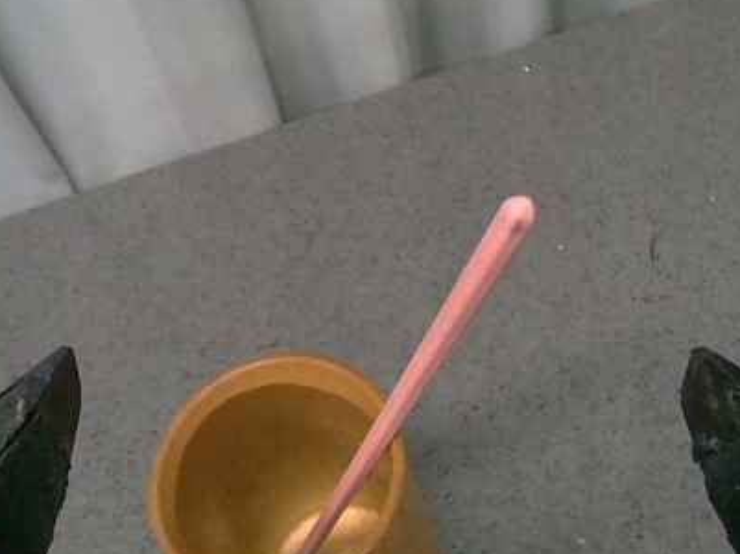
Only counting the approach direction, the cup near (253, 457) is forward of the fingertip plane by 11.6 cm.
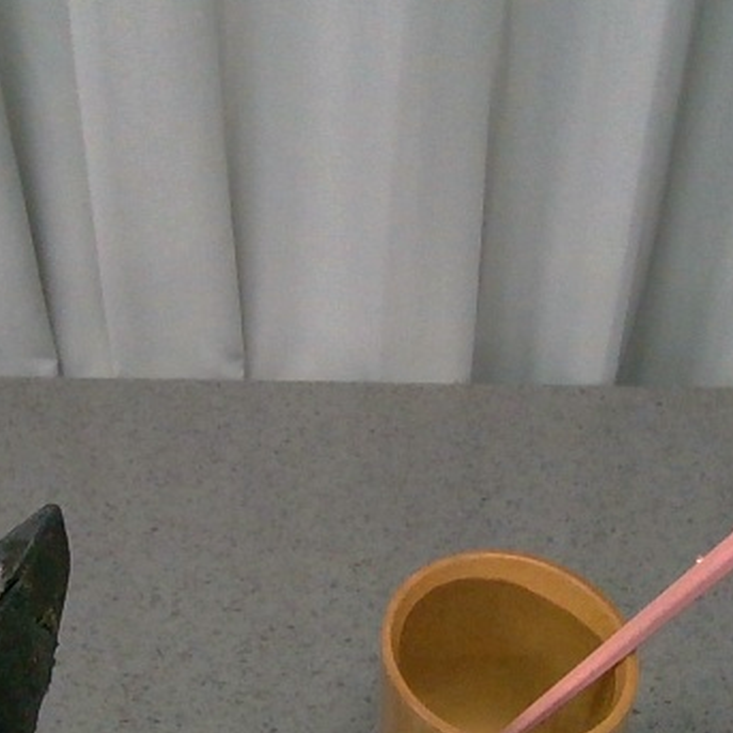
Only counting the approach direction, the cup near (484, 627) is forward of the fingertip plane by 14.8 cm.
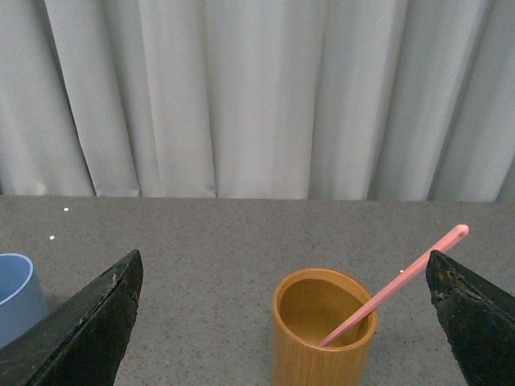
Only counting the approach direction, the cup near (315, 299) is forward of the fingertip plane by 14.7 cm.
